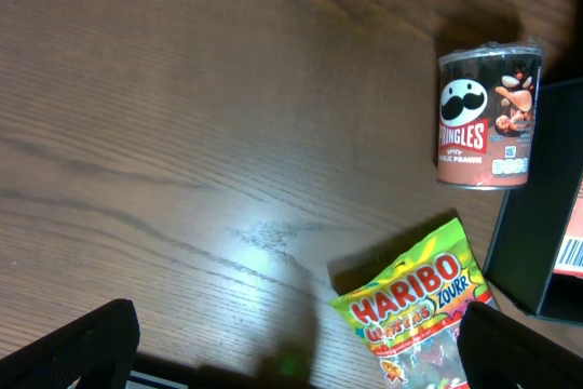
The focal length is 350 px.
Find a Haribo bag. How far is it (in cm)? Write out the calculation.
Location: (404, 311)
Edge pixels: (379, 357), (486, 284)
Size in pixels = sqrt((486 - 379)^2 + (357 - 284)^2) = 130 px
Real size: about 12.3 cm
Depth = focal length * real size / size in pixels = 350 * 12.3 / 130 = 33.1 cm
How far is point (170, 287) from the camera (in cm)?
36.5
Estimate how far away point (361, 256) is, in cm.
34.5
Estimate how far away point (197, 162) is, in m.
0.337
